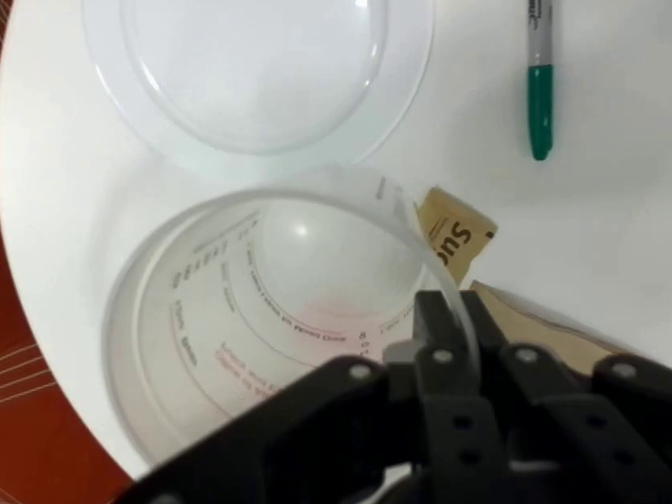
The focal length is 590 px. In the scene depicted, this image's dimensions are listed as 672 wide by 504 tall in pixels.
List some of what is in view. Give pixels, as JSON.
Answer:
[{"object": "cup", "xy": [197, 321]}]

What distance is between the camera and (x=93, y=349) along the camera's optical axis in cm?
39.7

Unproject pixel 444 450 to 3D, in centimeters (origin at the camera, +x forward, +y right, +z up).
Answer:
(8.9, 1.7, -3.0)

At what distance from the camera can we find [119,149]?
0.35 m

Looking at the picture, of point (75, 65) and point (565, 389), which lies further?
point (75, 65)

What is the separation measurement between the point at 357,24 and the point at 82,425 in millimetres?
636

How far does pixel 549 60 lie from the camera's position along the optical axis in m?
0.31

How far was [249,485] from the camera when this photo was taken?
8.9 centimetres

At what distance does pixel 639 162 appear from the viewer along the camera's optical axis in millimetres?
333

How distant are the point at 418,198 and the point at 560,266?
96 mm

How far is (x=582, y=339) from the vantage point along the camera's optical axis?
1.201 feet

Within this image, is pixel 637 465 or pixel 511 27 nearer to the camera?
pixel 637 465

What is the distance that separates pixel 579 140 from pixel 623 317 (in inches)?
4.58

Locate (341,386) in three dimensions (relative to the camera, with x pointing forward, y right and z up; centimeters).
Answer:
(11.4, 0.1, -2.6)

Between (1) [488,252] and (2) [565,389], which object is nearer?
(2) [565,389]

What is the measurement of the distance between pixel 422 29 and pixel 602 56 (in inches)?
3.81

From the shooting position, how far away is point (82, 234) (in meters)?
0.37

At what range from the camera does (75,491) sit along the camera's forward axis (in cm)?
77.3
